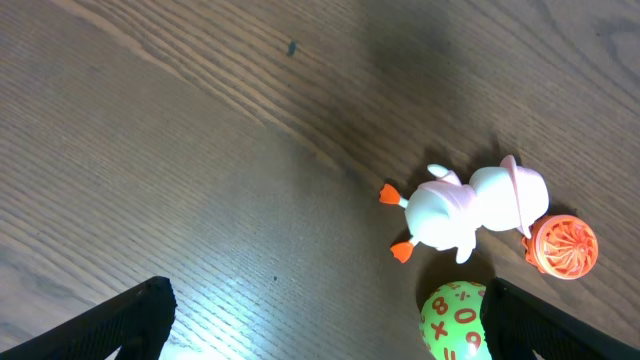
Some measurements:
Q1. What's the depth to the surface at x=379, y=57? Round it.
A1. 29 centimeters, roughly.

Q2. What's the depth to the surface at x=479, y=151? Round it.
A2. 29 centimeters, roughly.

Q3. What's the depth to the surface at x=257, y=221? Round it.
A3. 27 centimeters, roughly.

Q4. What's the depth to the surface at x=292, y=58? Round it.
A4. 28 centimeters, roughly.

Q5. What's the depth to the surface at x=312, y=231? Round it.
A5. 27 centimeters, roughly.

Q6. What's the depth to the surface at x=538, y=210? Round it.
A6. 24 centimeters, roughly.

